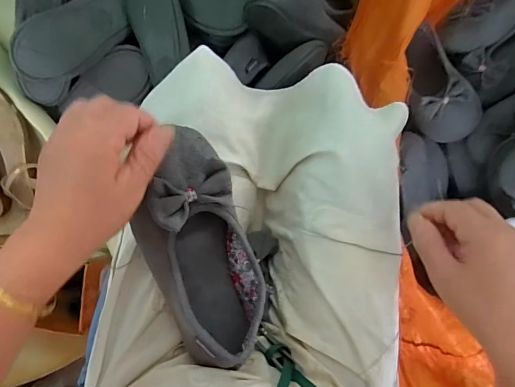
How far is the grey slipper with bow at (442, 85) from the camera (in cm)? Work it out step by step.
Endpoints: (433, 28), (437, 143)
True size ≈ 20.2 cm
Size in the image = sqrt((437 - 433)^2 + (143 - 28)^2) = 115 px
Focal length ≈ 390 px
Depth = focal length * true size / size in the image = 390 * 20.2 / 115 = 68.5 cm
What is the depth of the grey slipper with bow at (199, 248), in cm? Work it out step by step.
Endpoints: (174, 131), (249, 357)
True size ≈ 21.8 cm
Size in the image = sqrt((249 - 174)^2 + (357 - 131)^2) = 238 px
Depth = focal length * true size / size in the image = 390 * 21.8 / 238 = 35.7 cm
